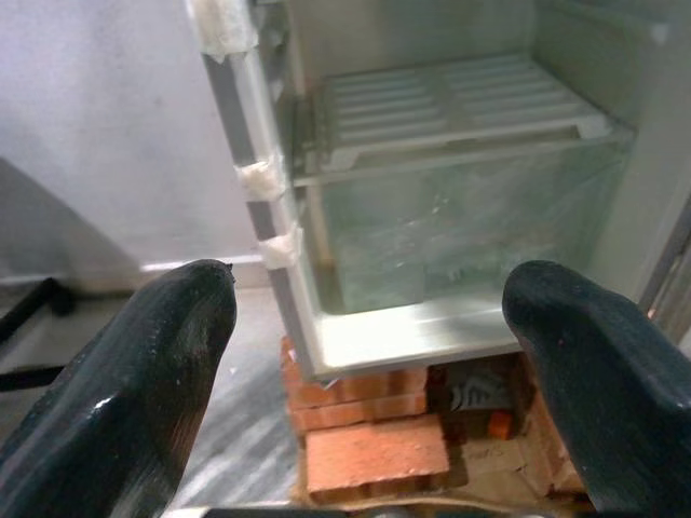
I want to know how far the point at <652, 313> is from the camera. 50.9 cm
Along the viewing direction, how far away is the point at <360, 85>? 60.1 cm
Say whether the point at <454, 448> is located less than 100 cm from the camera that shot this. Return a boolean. true
